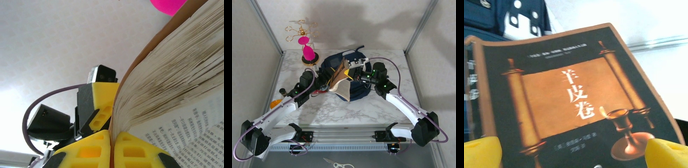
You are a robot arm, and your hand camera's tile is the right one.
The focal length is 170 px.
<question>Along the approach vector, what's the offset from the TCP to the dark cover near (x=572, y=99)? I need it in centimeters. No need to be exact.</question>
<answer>Approx. 5 centimeters.</answer>
